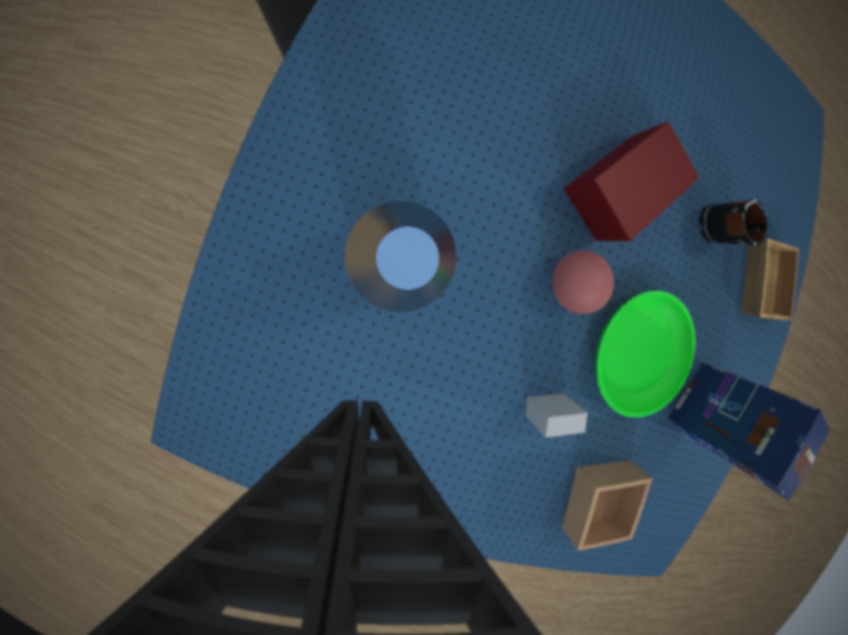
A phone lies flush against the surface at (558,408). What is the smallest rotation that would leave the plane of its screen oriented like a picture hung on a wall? Approx. 1 degree.
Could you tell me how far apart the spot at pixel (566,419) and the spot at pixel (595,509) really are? Approx. 7 inches.
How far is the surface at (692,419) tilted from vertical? Approx. 0 degrees.
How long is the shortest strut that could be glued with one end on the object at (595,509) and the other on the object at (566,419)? Approx. 3 inches.
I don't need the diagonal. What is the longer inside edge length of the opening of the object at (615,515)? Approx. 3 inches.
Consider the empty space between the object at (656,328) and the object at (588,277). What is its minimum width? Approx. 1 inch.
